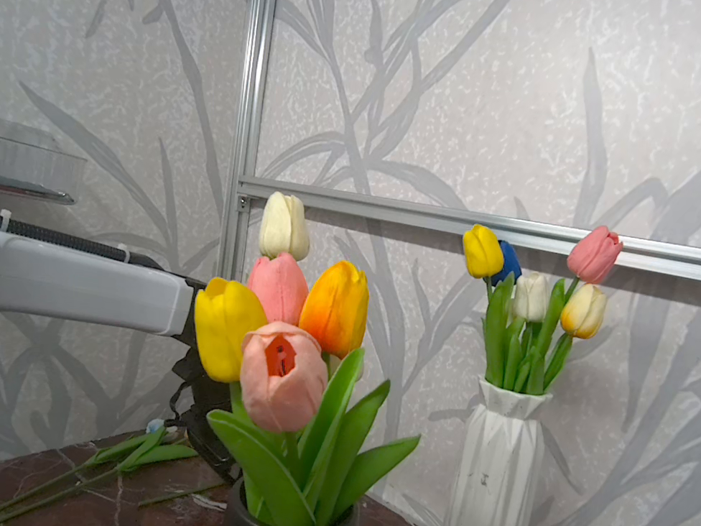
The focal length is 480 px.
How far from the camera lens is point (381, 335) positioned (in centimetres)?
73.6

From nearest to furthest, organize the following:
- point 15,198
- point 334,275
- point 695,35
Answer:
point 334,275
point 695,35
point 15,198

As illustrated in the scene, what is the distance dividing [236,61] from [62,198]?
0.406m

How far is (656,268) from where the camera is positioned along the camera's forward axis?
47.8cm

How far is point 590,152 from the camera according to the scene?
22.30 inches

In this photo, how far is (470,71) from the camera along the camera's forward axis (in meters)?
0.669

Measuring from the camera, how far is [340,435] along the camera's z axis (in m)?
0.225

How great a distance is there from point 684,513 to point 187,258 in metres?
0.805

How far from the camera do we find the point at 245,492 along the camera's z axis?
0.837 ft

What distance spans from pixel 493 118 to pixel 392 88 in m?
0.173

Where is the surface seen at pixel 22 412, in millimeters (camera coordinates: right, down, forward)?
(-475, 207, 718)

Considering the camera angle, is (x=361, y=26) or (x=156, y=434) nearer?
(x=156, y=434)

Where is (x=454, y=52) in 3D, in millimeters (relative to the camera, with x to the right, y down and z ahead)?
(144, -264, 686)

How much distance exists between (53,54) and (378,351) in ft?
1.900

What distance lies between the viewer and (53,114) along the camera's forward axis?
70.6 cm

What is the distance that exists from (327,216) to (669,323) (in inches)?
20.04

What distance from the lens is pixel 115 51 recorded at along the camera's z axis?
0.754m

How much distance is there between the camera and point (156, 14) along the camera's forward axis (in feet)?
2.596

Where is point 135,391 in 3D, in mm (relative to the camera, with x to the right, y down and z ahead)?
(-369, 213, 845)

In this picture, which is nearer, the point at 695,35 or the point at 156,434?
the point at 695,35

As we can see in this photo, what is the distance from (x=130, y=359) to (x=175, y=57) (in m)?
0.465

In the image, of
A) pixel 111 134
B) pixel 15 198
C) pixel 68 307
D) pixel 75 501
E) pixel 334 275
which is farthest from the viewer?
pixel 111 134

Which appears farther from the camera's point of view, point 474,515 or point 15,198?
point 15,198
